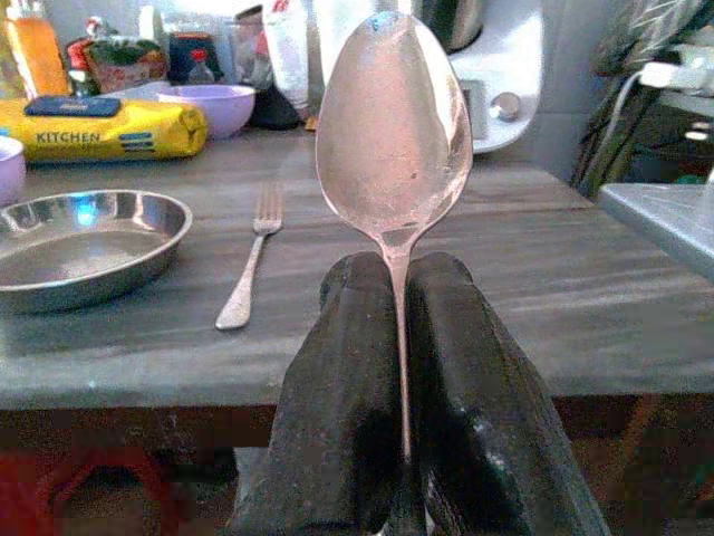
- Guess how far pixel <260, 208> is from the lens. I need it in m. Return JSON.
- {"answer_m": 0.418}
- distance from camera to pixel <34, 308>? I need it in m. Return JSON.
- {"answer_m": 0.261}
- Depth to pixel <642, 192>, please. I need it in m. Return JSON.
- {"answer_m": 0.511}
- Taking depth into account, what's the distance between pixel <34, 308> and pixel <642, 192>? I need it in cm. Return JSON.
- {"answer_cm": 58.1}
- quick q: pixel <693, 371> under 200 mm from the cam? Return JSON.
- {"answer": false}
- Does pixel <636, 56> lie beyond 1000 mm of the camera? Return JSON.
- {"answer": false}
